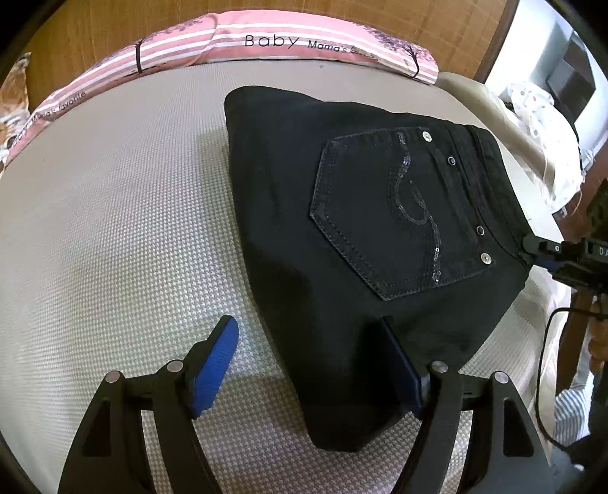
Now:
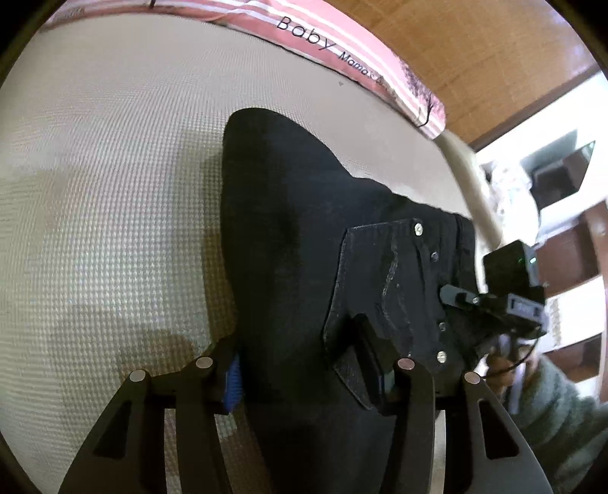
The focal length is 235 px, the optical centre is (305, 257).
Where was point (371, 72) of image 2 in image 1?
[342, 46]
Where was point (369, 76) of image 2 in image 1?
[343, 51]
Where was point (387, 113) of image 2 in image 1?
[377, 75]
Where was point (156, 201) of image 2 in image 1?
[186, 180]
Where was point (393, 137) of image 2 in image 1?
[386, 91]
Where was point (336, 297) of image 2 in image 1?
[313, 188]
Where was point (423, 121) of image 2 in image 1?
[414, 69]
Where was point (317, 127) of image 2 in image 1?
hidden
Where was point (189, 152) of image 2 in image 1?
[203, 149]
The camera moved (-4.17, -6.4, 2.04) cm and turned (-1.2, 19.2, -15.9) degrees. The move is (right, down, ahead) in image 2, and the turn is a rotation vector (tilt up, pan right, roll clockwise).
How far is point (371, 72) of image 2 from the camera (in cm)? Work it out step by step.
Same point in image 1: (342, 46)
Lens distortion: too large to triangulate
Estimated depth ≈ 30.4 cm
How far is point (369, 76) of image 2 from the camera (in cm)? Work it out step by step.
Same point in image 1: (343, 51)
Lens distortion: too large to triangulate
Estimated depth ≈ 31.6 cm
